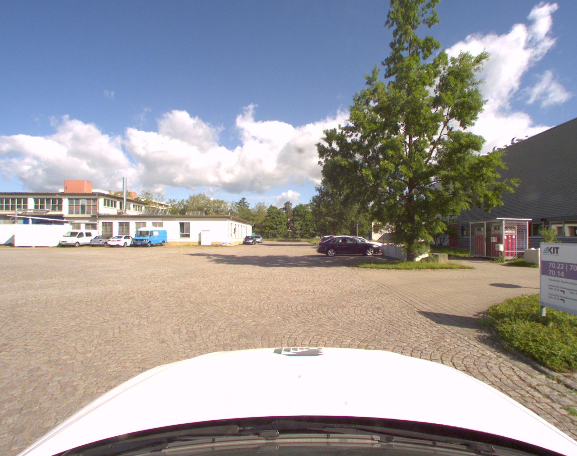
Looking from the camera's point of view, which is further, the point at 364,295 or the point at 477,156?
the point at 477,156

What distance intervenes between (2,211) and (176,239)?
83.8 feet

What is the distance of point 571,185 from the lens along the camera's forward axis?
18.7 m

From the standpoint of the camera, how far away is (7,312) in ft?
20.5

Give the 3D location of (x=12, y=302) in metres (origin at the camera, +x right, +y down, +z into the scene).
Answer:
(-6.51, 1.74, 7.12)

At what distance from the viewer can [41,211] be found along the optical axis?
142ft

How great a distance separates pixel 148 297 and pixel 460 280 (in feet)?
30.4

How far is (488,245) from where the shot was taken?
17.2 m

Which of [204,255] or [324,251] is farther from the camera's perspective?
[204,255]

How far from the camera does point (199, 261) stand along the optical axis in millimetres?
18936

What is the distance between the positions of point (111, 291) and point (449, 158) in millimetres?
12553

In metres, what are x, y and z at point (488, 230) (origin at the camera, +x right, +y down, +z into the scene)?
(11.63, 0.16, 17.13)

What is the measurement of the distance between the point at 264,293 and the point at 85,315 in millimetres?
3882

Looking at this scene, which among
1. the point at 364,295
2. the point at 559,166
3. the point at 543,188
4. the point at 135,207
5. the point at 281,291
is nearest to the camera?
the point at 364,295

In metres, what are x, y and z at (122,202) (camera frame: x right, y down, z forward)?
(-26.73, -4.07, 48.77)

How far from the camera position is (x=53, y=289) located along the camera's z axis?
8.65 meters

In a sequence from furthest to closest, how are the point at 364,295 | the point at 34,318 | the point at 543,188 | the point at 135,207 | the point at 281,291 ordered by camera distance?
the point at 135,207, the point at 543,188, the point at 281,291, the point at 364,295, the point at 34,318

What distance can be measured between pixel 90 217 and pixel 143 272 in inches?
1510

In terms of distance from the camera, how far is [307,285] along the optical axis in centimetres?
910

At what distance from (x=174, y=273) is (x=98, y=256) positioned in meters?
12.2

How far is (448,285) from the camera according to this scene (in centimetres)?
867

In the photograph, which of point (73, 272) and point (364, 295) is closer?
point (364, 295)

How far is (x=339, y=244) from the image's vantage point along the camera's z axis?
21682 mm
